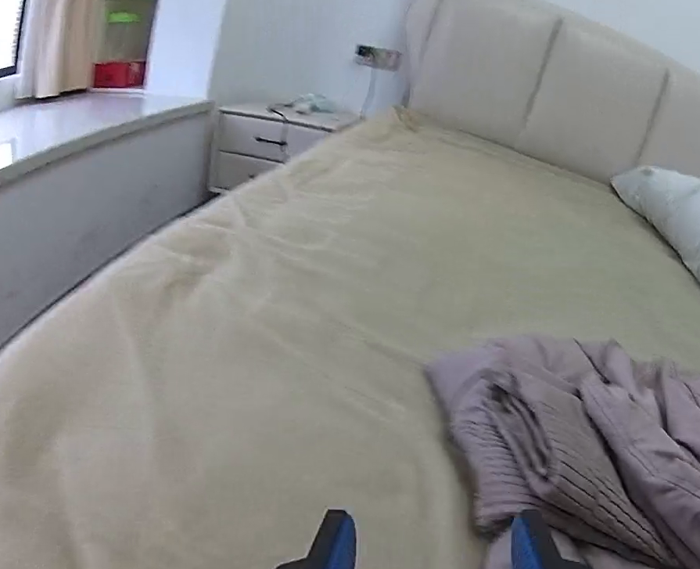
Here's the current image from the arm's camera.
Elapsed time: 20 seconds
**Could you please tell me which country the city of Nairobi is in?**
Kenya

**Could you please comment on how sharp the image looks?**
The image looks somewhat soft, with little fine detail in the background.

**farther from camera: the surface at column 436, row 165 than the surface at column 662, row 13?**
no

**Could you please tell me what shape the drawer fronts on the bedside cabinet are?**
The drawer fronts are rectangular.

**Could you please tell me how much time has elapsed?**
20 seconds

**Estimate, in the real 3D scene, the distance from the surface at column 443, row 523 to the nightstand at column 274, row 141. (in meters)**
about 1.64 m

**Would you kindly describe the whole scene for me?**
The photo shows a bedroom with a large bed covered by a beige sheet and a padded, light-coloured headboard. A crumpled purplish-grey fabric item lies on the bed near the gripper's fingers, and part of a pale pillow is at the right. Beyond the bed are a white bedside cabinet with drawers and a wide ledge by a curtained window.

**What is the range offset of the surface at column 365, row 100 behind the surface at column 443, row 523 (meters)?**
about 1.66 m

